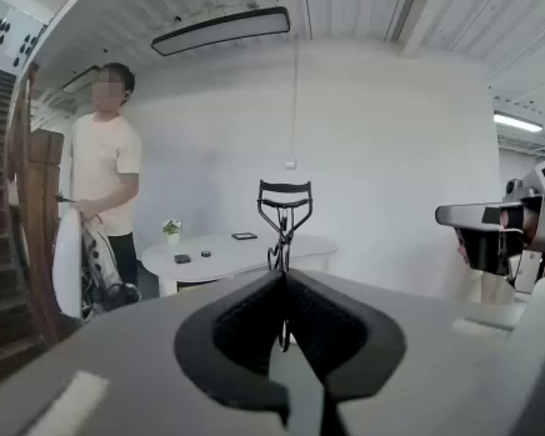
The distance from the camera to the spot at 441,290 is 132 centimeters.
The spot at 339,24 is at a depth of 108 centimeters.
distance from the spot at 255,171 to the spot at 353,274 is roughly 122 centimeters
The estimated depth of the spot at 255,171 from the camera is 163 centimeters.
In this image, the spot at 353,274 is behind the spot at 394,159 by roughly 22 centimeters.
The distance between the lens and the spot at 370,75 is 124 centimeters.
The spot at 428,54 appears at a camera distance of 103 centimeters.
